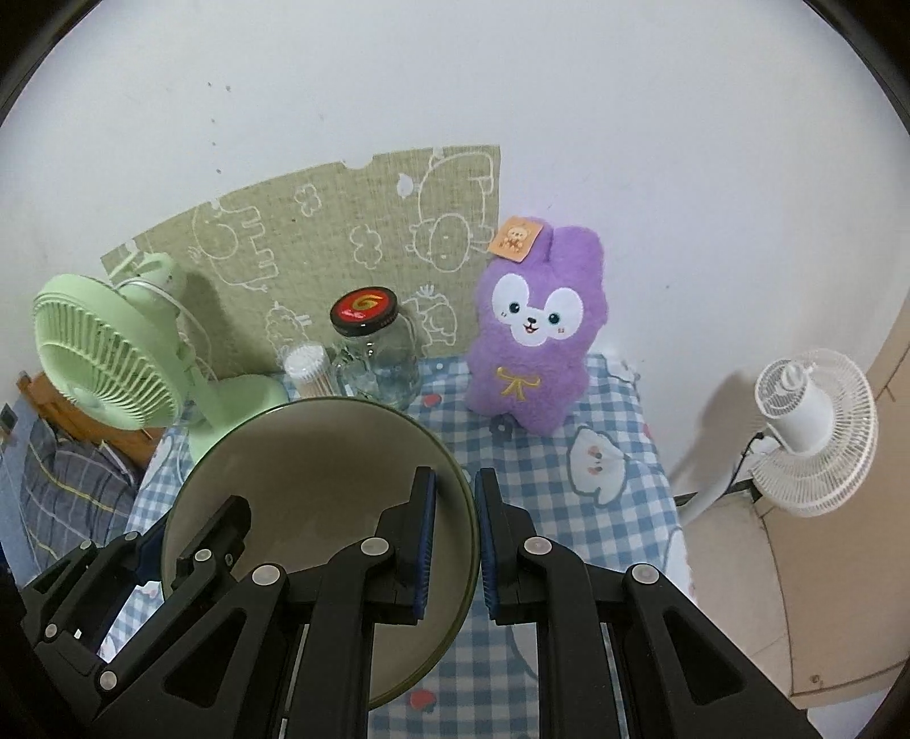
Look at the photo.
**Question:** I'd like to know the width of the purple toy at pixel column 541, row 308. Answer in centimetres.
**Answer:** About 11.9 cm, judging by the image.

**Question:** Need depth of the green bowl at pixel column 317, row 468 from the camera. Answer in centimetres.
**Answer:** The depth is 15.6 cm.

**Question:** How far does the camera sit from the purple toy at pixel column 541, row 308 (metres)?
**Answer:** That's 0.315 m.

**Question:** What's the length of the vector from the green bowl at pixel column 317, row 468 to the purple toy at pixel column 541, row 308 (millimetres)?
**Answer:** They're about 245 mm apart.

